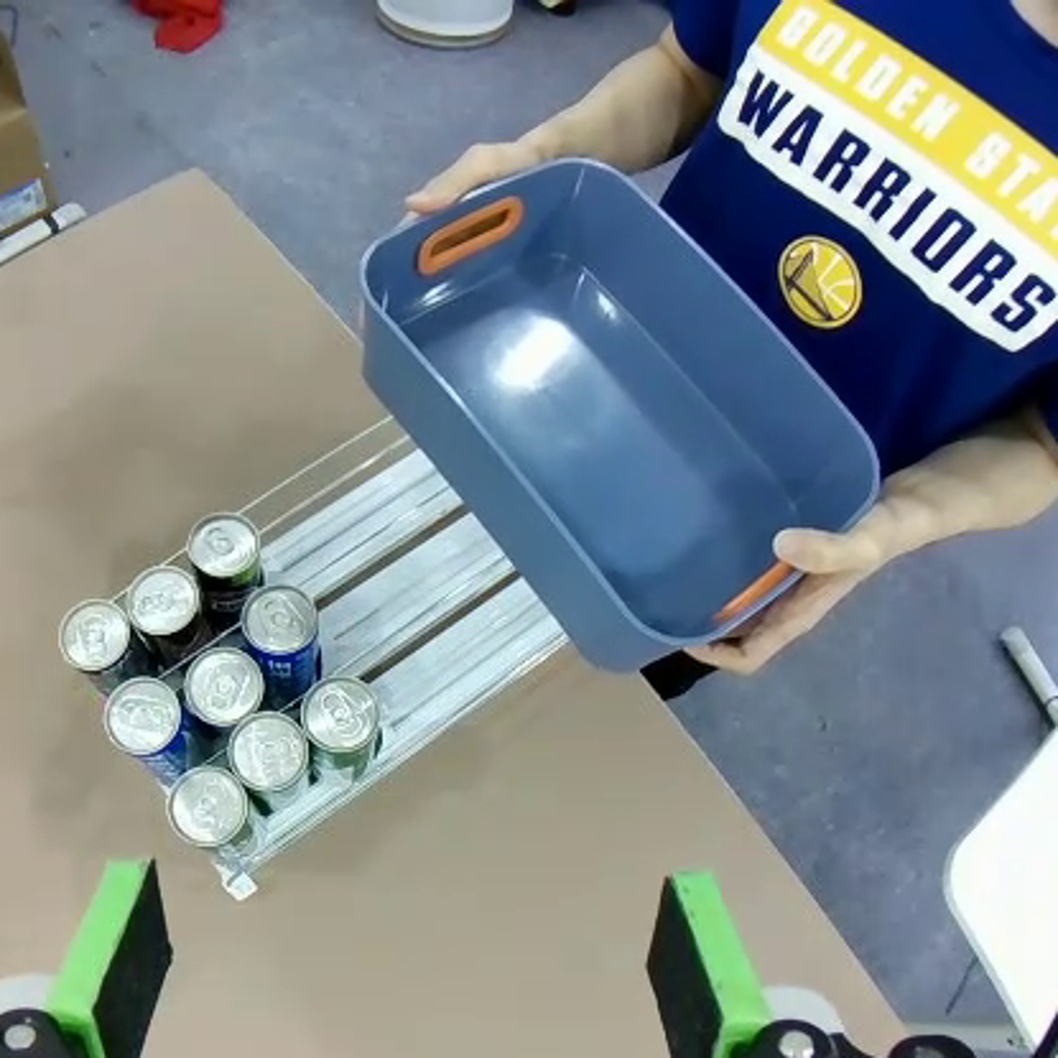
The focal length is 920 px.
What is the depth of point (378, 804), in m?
0.716
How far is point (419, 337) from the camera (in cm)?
57.1
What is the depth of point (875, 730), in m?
1.704
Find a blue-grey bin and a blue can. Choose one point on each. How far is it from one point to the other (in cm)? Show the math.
Blue-grey bin: pixel (618, 414), depth ≈ 57.1 cm
Blue can: pixel (279, 613), depth ≈ 61.5 cm
Gap across the image ≈ 25.7 cm
Depth gap = 61.5 - 57.1 = 4.4 cm
Straight-line distance = √(gap across the image² + depth gap²) = √(25.7² + 4.4²) = 26.1 cm
